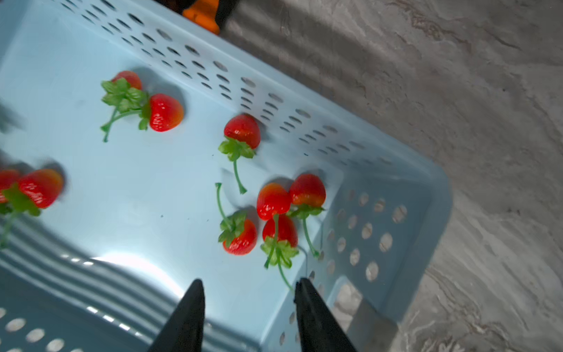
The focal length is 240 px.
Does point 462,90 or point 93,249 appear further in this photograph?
point 462,90

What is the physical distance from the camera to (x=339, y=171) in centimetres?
18.8

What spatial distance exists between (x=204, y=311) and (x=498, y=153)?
10.12 inches

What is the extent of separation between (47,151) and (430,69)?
1.005 ft

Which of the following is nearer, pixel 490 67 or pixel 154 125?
pixel 154 125

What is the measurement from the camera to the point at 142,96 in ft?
0.487

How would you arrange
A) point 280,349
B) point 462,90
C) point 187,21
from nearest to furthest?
1. point 187,21
2. point 280,349
3. point 462,90

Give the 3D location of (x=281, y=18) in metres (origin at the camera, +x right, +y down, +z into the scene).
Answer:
(-0.001, -0.116, 0.180)

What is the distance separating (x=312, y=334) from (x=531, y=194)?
0.250 m

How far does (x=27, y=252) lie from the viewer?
157mm

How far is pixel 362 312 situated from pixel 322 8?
196 mm

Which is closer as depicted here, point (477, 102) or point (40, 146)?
point (40, 146)

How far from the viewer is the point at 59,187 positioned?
15.5 centimetres

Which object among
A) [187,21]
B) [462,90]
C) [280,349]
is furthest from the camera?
[462,90]

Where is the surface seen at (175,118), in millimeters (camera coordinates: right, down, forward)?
(-76, -39, 159)

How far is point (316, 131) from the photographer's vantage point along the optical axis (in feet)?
0.423

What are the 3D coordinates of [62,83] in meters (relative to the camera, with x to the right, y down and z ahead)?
(-0.163, -0.064, 0.153)

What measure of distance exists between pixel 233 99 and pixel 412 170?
0.352ft

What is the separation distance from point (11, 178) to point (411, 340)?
324 mm

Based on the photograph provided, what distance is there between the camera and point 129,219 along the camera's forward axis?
0.168 m

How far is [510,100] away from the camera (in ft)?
0.718

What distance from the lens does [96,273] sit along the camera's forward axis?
0.546ft

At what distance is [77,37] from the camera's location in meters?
0.153
